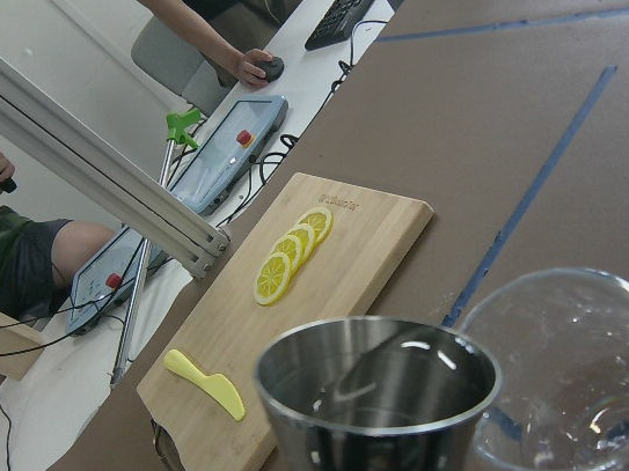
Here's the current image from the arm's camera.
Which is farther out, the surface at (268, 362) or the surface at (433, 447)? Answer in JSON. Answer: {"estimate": "surface at (268, 362)"}
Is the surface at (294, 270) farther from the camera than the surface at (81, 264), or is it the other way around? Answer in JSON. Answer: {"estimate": "surface at (81, 264)"}
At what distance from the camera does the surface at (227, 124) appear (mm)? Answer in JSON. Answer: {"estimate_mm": 1217}
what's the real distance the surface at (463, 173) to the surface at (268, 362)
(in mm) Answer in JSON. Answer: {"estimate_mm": 357}
